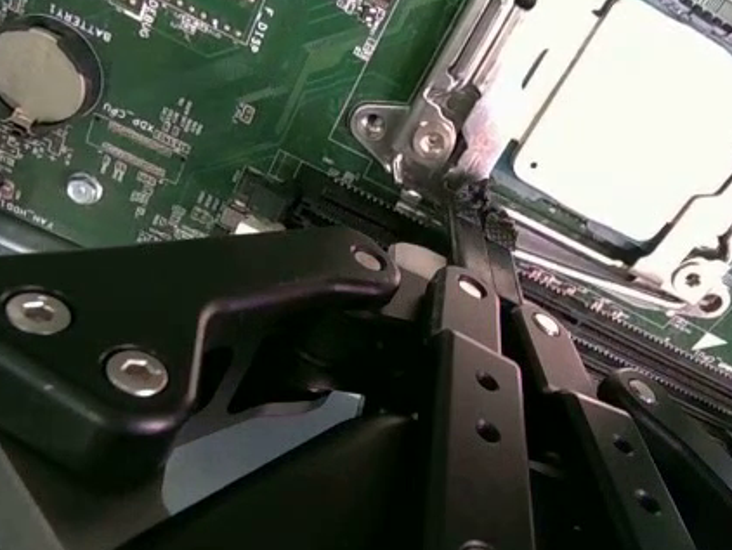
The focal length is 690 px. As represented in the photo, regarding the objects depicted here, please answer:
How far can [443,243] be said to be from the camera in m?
0.16

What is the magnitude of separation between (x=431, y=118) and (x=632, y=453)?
81 millimetres

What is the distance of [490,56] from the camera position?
0.13m

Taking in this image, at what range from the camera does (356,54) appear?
14.3cm

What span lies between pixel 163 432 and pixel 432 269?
0.226 ft

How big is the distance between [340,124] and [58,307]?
3.47 inches

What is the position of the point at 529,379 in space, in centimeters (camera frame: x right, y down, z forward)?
(2.6, 1.7, 10.7)

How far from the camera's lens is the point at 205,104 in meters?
0.15

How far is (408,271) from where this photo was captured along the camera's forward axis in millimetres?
123

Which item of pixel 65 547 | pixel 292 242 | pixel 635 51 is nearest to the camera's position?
pixel 65 547

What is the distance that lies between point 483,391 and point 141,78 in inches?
4.12

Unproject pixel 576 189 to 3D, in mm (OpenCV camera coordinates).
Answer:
(45, -18, 145)

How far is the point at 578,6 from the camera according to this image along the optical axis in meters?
0.13

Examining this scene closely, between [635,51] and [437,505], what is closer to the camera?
[437,505]

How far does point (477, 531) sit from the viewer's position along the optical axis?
0.220 ft

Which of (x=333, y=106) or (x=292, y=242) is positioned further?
(x=333, y=106)

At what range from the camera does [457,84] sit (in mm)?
138

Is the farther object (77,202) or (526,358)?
(77,202)

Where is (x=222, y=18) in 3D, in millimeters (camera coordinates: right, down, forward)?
(-29, -52, 142)

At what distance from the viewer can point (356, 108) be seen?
0.15 m

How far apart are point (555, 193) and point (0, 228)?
0.425ft

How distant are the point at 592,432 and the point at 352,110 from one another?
8.8 cm

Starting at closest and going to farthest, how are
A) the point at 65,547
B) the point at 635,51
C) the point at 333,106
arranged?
the point at 65,547
the point at 635,51
the point at 333,106
